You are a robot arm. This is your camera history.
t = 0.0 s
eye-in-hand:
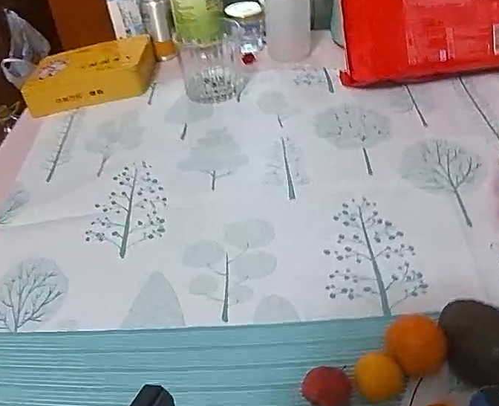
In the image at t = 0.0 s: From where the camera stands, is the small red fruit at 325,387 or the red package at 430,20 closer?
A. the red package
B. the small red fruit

B. the small red fruit

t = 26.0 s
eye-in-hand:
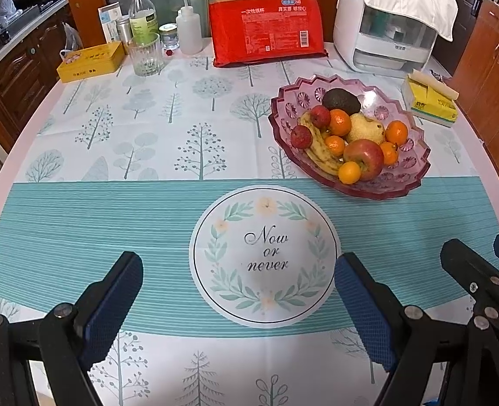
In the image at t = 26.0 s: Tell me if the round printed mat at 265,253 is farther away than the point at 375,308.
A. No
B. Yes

B. Yes

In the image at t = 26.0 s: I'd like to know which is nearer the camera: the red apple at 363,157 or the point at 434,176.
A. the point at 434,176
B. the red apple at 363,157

B. the red apple at 363,157

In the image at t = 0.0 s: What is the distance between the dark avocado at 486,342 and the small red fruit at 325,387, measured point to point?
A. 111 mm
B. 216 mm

A. 111 mm

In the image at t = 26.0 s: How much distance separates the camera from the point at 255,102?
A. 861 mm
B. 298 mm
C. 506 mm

C. 506 mm

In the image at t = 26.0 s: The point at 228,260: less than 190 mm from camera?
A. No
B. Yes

A. No

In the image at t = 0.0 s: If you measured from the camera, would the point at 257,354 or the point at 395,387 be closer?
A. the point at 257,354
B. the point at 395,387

B. the point at 395,387

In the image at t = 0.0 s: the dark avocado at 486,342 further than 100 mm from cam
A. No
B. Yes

B. Yes

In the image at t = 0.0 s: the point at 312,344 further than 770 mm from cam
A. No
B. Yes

A. No

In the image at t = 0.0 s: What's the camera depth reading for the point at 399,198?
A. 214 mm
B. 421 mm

B. 421 mm

